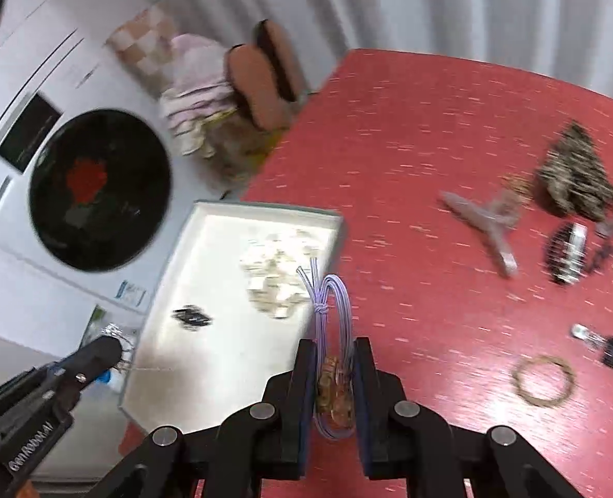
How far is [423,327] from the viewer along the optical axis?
10.32 inches

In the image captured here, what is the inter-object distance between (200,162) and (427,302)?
1.01 m

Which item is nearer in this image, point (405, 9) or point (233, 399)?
point (233, 399)

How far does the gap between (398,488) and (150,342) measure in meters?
0.32

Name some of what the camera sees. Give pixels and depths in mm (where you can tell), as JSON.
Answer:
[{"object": "leopard scrunchie", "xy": [573, 170], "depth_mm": 228}, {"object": "black comb clip", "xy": [568, 253], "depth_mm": 220}, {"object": "tray", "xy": [262, 214], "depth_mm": 367}, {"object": "lilac cord bracelet", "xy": [332, 299]}, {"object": "braided tan bracelet", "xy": [544, 380]}]

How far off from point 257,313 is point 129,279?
2.744 ft

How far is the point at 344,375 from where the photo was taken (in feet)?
0.39

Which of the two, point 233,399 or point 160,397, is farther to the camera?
point 160,397

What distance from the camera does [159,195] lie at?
3.169 ft

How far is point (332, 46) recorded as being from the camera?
0.75 m

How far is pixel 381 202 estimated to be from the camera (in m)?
0.34

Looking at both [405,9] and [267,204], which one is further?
[405,9]

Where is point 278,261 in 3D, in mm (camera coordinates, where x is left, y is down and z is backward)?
(28, 12, -316)

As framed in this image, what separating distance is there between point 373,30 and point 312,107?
13.73 inches

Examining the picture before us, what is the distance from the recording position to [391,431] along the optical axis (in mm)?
67

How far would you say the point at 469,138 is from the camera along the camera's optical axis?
33.0 centimetres

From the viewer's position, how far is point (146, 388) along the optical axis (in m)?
0.34

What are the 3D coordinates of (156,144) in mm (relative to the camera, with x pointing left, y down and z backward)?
(476, -333, -894)
